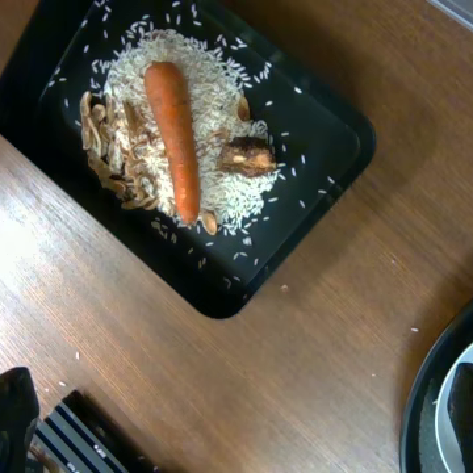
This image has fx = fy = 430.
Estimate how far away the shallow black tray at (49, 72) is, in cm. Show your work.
Real span ~ 19.5 cm
Edge pixels: (91, 211), (252, 29)
Apparent span = sqrt((252 - 91)**2 + (211 - 29)**2) = 243 px
Depth = focal length * real span / apparent span = 430 * 19.5 / 243 = 34.5 cm
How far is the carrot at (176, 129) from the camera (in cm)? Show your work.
Real span ~ 11.7 cm
Edge pixels: (159, 62), (199, 212)
Apparent span = sqrt((199 - 159)**2 + (212 - 62)**2) = 155 px
Depth = focal length * real span / apparent span = 430 * 11.7 / 155 = 32.5 cm
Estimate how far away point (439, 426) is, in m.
0.320
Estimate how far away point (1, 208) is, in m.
0.412
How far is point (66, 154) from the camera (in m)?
0.379
